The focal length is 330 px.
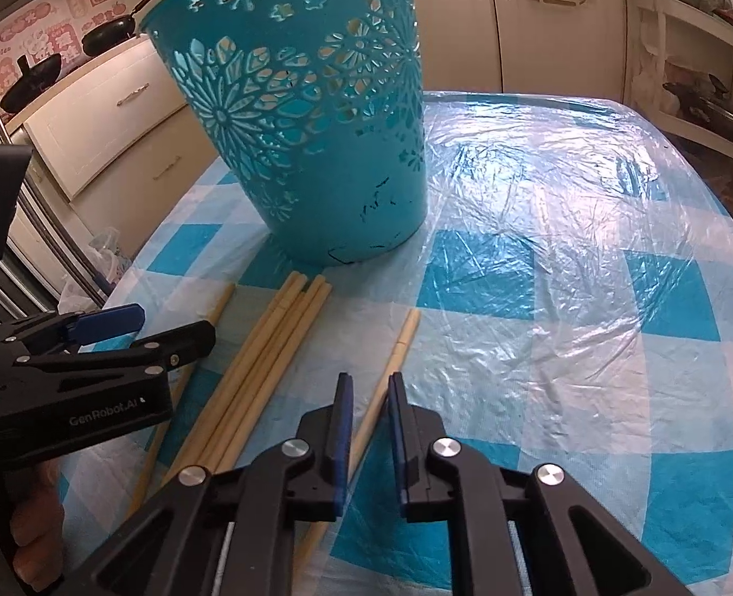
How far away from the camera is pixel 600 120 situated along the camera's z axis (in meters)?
0.230

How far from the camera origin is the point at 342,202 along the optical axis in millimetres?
147

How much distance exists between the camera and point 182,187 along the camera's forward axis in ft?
3.688

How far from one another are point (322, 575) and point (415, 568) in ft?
0.106

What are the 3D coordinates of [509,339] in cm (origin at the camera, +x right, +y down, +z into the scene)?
(6.0, 1.7, 13.1)

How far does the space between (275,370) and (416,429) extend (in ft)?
0.260

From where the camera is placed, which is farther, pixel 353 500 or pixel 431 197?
pixel 431 197

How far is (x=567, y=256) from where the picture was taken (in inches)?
5.87

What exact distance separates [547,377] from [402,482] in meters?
0.078

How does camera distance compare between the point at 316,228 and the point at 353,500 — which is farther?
the point at 316,228

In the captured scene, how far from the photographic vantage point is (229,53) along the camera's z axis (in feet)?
0.281

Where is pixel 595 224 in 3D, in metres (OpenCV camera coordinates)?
(0.133, -0.044, 0.158)

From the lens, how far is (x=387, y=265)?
0.174 m

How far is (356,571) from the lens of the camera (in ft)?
0.280

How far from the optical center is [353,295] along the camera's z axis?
0.544 feet

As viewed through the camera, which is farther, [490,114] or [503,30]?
[503,30]

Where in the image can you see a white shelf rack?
(708, 76)

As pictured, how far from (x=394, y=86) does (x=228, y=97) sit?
6.7 centimetres
